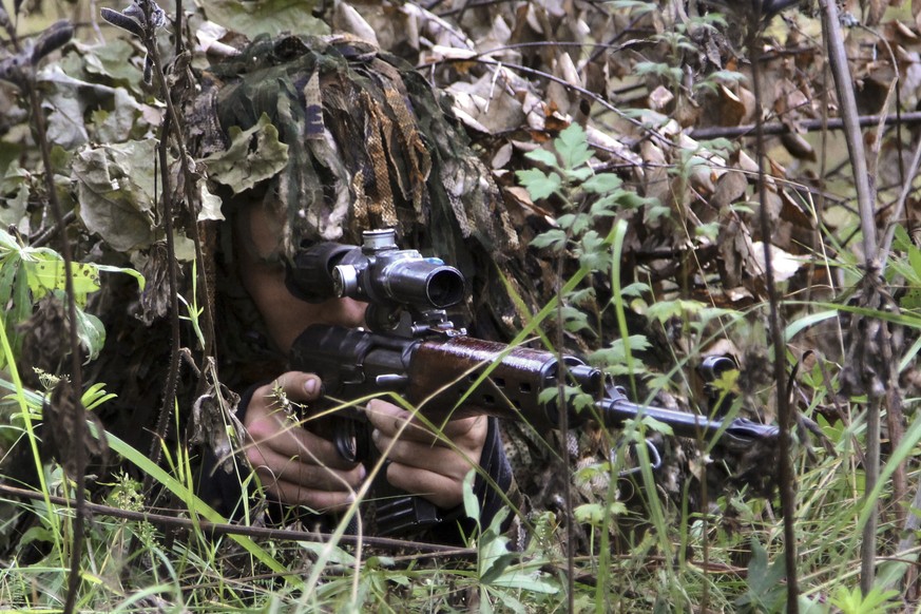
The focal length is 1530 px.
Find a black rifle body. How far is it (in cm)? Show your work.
Position in the image: (473, 392)
Opposite edges: (295, 350), (776, 430)
Apparent span = sqrt((776 - 295)^2 + (430 - 350)^2) = 488 px
Physical span: about 43.0 cm
Depth = focal length * physical span / apparent span = 1530 * 43.0 / 488 = 134.8 cm
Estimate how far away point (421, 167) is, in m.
1.647
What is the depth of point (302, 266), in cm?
153.6
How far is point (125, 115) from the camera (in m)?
1.918
